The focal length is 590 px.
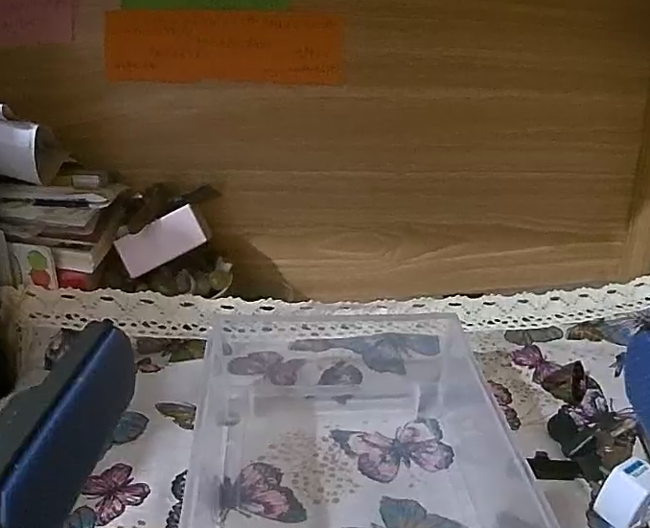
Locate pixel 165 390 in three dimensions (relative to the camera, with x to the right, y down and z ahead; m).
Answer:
(-0.115, 0.094, 0.411)

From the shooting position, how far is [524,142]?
52.9cm

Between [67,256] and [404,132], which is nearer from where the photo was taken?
[67,256]

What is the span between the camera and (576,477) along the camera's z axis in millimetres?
340

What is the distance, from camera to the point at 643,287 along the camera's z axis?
514 millimetres

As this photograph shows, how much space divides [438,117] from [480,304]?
0.563ft

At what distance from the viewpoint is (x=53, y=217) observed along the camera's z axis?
40.0cm

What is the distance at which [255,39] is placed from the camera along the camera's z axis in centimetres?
46.7

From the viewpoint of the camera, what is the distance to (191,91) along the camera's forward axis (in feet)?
1.580

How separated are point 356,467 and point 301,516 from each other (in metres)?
0.054

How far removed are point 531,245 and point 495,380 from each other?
191 millimetres

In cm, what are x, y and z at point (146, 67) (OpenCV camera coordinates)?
(-15.6, -16.2, 46.8)

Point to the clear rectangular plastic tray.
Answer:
(380, 510)

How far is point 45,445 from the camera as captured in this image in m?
0.077

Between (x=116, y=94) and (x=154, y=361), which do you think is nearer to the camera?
(x=154, y=361)

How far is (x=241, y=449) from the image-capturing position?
1.213ft

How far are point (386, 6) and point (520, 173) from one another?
0.207 meters

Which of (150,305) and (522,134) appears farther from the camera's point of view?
(522,134)
